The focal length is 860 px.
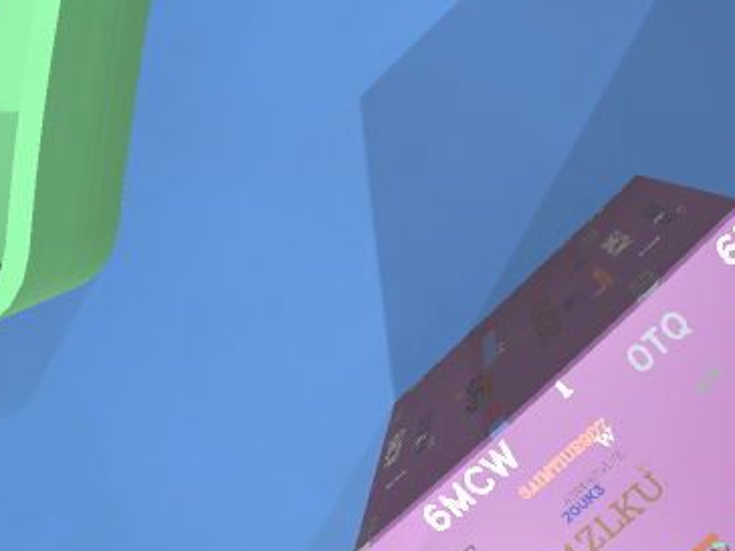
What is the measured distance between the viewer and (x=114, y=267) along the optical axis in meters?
0.25

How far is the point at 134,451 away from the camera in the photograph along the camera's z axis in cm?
26.1

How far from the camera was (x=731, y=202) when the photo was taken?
0.460 ft

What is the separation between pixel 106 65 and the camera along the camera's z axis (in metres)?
0.22

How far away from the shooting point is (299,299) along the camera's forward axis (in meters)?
0.25

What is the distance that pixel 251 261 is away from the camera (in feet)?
0.81

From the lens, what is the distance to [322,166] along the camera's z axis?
0.789ft

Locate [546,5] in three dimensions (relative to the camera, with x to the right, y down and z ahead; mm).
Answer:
(48, -75, 226)

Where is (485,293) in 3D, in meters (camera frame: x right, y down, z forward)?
(0.033, 0.005, 0.241)

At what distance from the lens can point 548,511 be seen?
0.15 metres

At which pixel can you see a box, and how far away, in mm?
(631,451), 145 mm
